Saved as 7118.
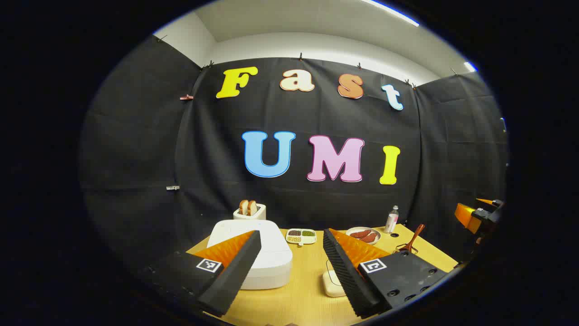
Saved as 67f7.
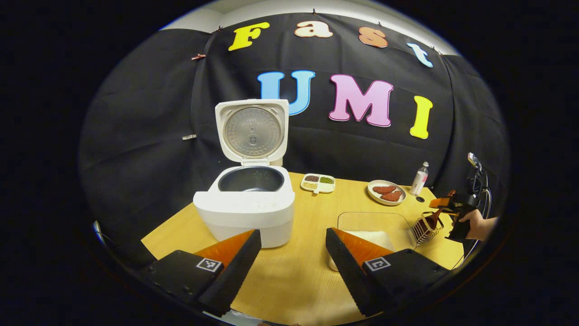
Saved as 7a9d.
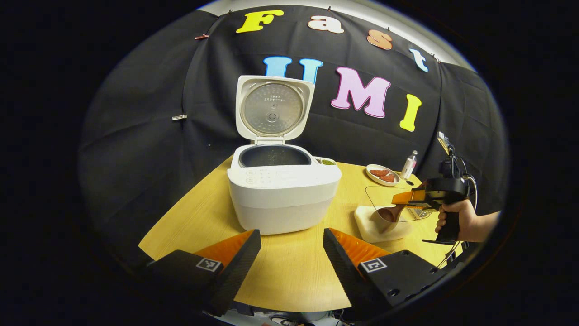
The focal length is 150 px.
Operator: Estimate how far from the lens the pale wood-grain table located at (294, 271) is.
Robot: approx. 214 mm
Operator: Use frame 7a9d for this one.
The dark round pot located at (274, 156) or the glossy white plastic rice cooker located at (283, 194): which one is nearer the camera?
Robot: the glossy white plastic rice cooker
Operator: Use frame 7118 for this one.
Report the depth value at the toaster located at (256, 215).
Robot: approx. 666 mm
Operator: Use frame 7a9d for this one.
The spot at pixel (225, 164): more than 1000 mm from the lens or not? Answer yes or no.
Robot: no
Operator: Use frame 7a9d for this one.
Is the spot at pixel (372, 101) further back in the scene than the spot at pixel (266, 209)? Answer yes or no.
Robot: yes
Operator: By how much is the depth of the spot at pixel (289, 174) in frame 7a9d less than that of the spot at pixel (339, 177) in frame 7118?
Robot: 557 mm
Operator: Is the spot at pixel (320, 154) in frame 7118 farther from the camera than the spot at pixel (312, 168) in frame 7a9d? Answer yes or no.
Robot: yes
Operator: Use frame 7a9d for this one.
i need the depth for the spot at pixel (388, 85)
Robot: approx. 585 mm
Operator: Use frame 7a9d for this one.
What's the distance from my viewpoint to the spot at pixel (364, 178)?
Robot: approx. 651 mm
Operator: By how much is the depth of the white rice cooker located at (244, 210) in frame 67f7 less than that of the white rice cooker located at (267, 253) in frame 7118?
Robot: 44 mm
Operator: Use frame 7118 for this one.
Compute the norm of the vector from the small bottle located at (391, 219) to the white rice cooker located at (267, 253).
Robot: approx. 687 mm
